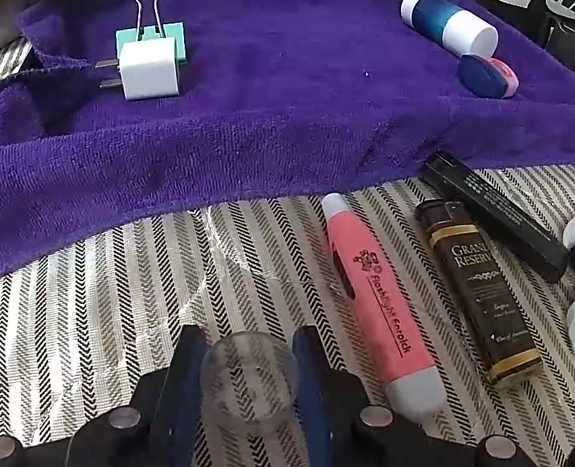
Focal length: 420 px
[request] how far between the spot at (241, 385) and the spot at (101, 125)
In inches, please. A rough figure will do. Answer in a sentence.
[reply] The 3D distance between the spot at (241, 385) and the spot at (101, 125) comes to 6 in.
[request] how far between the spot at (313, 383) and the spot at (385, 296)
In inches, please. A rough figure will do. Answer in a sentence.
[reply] The 3D distance between the spot at (313, 383) and the spot at (385, 296) comes to 2 in.
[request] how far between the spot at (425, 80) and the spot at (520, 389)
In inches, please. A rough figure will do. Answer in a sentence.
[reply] The 3D distance between the spot at (425, 80) and the spot at (520, 389) comes to 7 in.
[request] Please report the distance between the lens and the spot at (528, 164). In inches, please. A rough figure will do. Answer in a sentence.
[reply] The distance between the lens and the spot at (528, 164) is 8 in.
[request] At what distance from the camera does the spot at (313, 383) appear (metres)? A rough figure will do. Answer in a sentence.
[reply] The spot at (313, 383) is at a depth of 0.09 m.
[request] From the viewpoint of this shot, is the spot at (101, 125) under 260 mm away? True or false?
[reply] true
